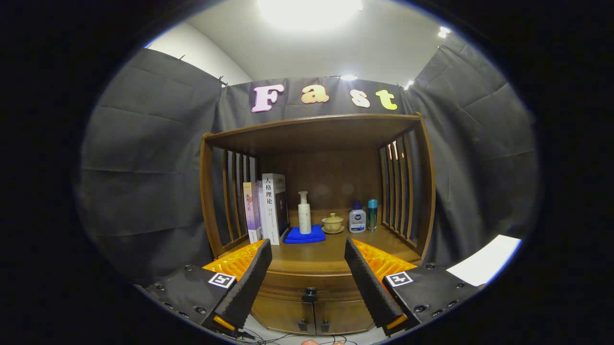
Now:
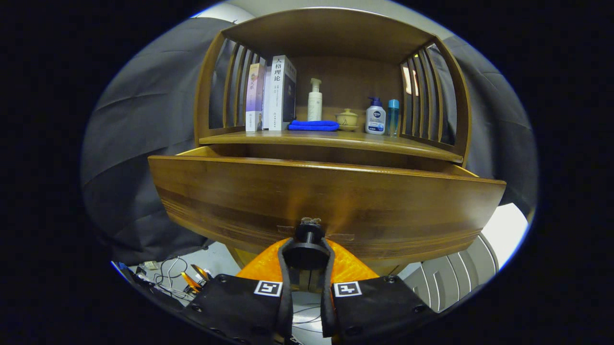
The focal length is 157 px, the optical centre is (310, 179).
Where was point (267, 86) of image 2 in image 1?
[262, 205]
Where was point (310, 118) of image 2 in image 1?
[301, 228]
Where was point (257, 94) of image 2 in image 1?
[255, 214]
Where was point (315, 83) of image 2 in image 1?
[303, 194]
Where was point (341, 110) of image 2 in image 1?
[327, 214]
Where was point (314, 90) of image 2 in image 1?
[303, 202]
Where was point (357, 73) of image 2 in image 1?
[339, 171]
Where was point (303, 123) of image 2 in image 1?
[297, 237]
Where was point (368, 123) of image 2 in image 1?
[351, 226]
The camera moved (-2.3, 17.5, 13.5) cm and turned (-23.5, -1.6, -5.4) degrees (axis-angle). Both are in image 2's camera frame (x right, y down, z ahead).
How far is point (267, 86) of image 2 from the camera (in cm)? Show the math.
Match in image 1: (262, 205)
Lens distortion: too large to triangulate
Depth by eye ~ 35.2 cm
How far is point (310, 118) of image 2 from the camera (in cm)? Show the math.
Match in image 1: (301, 228)
Lens distortion: too large to triangulate
Depth by eye ~ 44.1 cm
